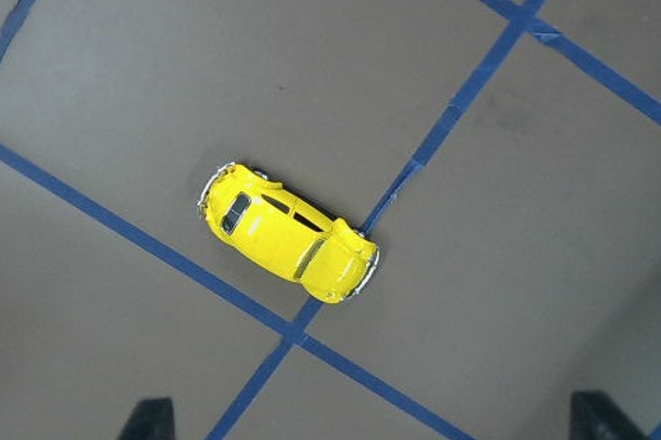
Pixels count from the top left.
In which lateral direction, left or right, does the yellow beetle car seen at x=312, y=250 sit relative to the gripper? left
How far in front of the tool tip does the yellow beetle car seen at x=312, y=250 sit along the gripper's pointing direction, ignoring sideways offset? A rough figure will do. 8 in
